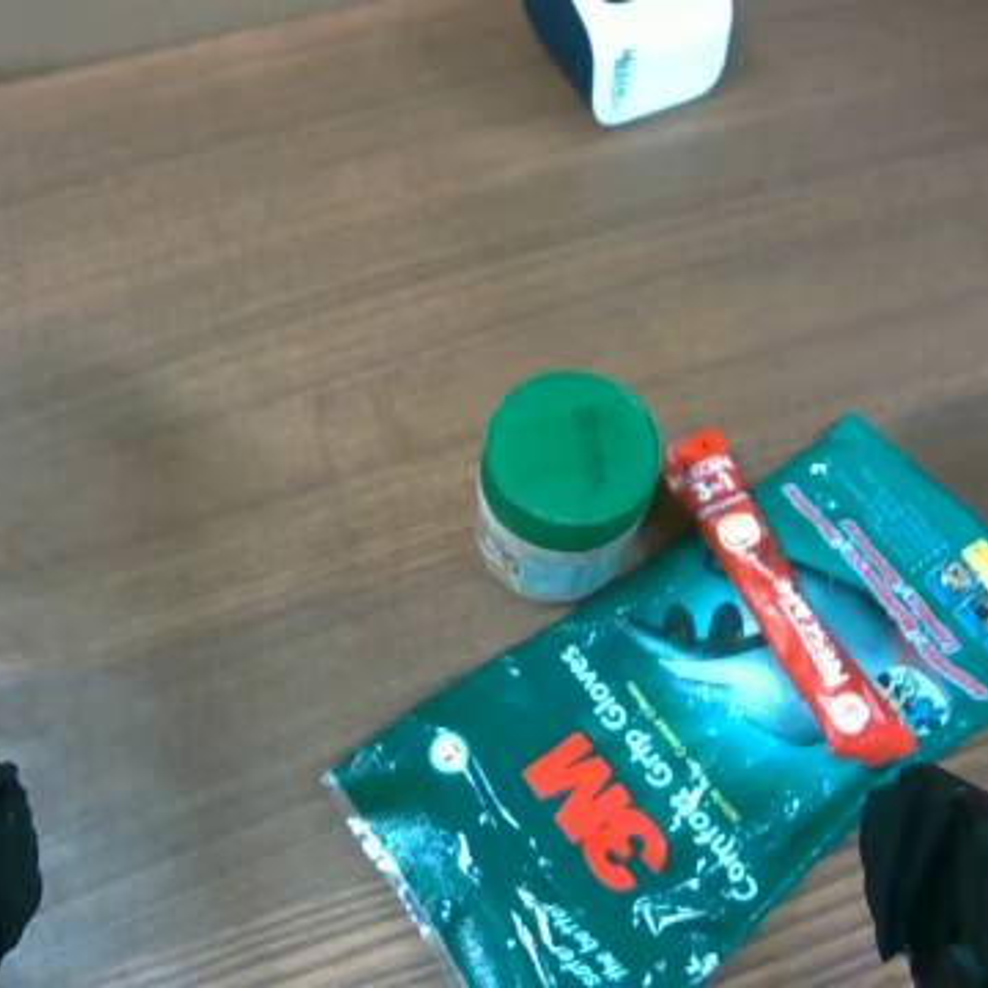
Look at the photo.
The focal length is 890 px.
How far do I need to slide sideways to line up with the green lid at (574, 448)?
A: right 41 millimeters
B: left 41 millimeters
A
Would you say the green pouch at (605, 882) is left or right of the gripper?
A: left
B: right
B
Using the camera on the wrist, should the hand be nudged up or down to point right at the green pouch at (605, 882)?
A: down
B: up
A
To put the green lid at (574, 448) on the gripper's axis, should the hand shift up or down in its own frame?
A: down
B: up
A
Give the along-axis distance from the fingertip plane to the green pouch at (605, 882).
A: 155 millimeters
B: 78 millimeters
A
